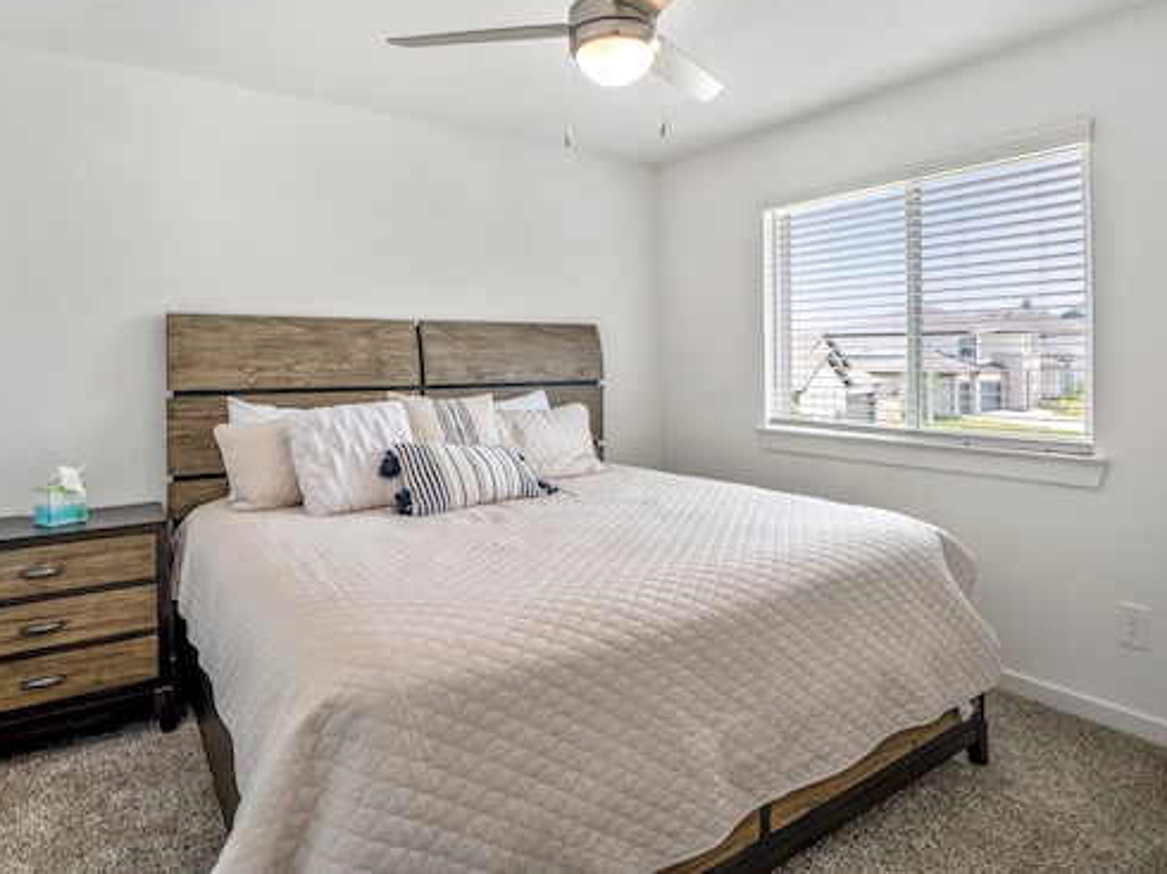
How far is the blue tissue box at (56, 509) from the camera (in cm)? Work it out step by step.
Edge pixels: (33, 506), (87, 506)
Actual size ~ 17.7 cm
Size in pixels = 87 - 33 = 54 px
Focal length ~ 720 px
Depth = focal length * actual size / size in pixels = 720 * 17.7 / 54 = 236.0 cm
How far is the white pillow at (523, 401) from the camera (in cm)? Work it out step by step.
Edge pixels: (495, 403), (549, 399)
Actual size ~ 26.4 cm
Size in pixels = sqrt((549 - 495)**2 + (403 - 399)**2) = 54 px
Depth = focal length * actual size / size in pixels = 720 * 26.4 / 54 = 352.0 cm
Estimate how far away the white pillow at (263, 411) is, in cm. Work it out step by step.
Edge pixels: (226, 409), (292, 409)
Actual size ~ 26.0 cm
Size in pixels = 292 - 226 = 66 px
Depth = focal length * actual size / size in pixels = 720 * 26.0 / 66 = 283.6 cm
